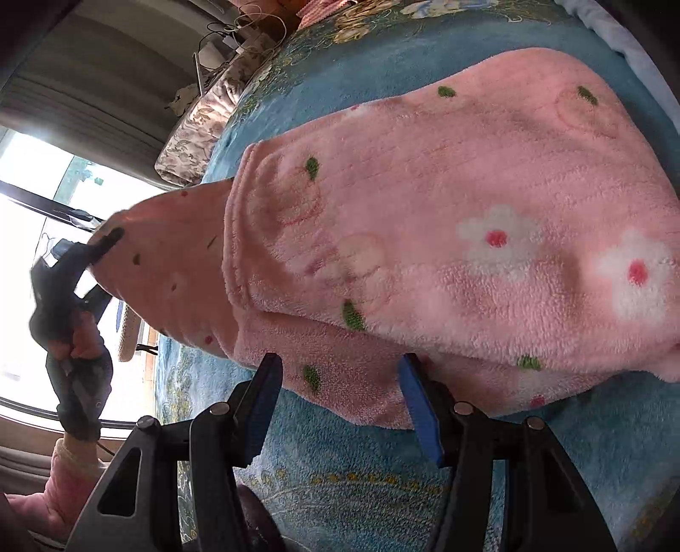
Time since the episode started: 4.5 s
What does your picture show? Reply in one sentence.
It shows a pink, flower-patterned plush fabric item spread on a blue blanket, with dark gripper fingers in front and a bright window to the left.

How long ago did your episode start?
4.5 seconds ago

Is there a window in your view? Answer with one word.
Yes

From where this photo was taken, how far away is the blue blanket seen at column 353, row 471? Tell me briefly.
Around 141 mm.

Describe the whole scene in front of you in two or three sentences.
A pink fuzzy fabric item with white flowers and green leaf shapes lies on a blue patterned blanket. Two dark gripper fingers are at the bottom of the view, and on the left a person's arm in a pink sleeve reaches in with a black device at the hand, near the end of the pink fabric. Behind them are a bright window and grey curtains.

